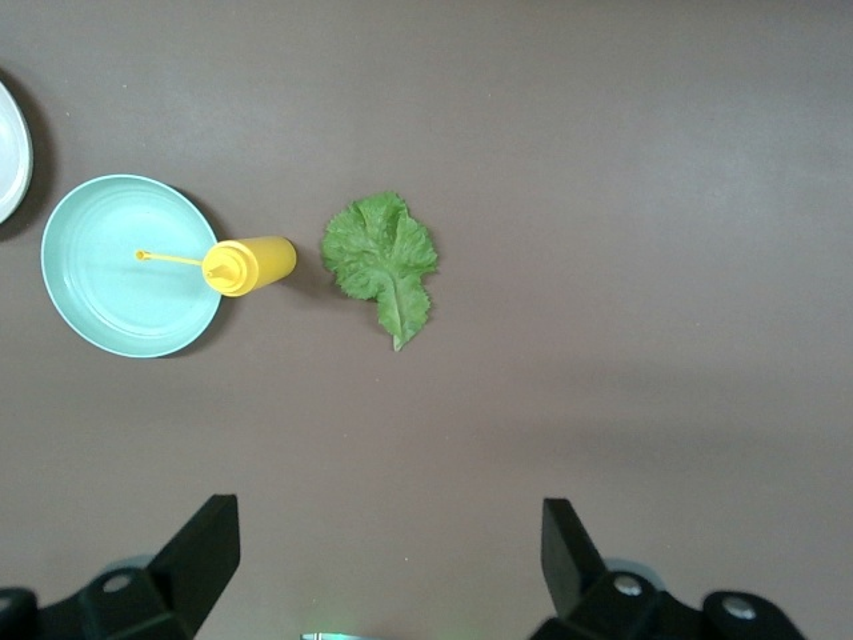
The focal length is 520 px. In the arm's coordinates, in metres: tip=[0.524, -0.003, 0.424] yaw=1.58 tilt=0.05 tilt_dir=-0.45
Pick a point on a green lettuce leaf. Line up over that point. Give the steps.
Green lettuce leaf: at (377, 250)
Going straight down, the gripper lands at: (425, 315)
Error right in the image ≈ -0.050 m
Error up in the image ≈ 0.073 m
Image right, in the arm's axes = (cos(yaw), sin(yaw)) = (cos(1.58), sin(1.58)) = (-0.009, 1.000)
Image up, in the arm's axes = (-sin(yaw), cos(yaw)) = (-1.000, -0.009)
Move = error right × image right + error up × image up = -0.050 × (-0.009, 1.000) + 0.073 × (-1.000, -0.009) = (-0.073, -0.051) m
New position = tip + move = (0.524, -0.003) + (-0.073, -0.051) = (0.451, -0.054) m
Length of the move = √((-0.073)² + (-0.051)²) = 0.089 m
Lined up before moving (within 0.02 m)? 0.089 ≥ 0.02, so no
